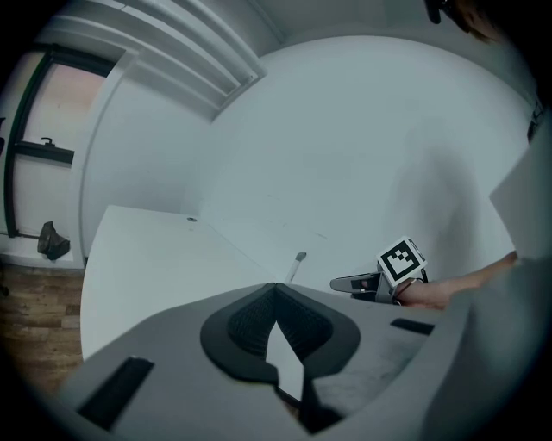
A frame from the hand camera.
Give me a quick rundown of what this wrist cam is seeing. A fisheye view over a white table against a pale wall, with the gripper's dark jaws at the bottom. On the right, a person's arm reaches in with a device carrying a black and white square marker. There's a dark-framed window and some wooden floor on the left.
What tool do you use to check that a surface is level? A spirit level
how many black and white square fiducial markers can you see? One
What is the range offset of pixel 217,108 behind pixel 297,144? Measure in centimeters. 47.1
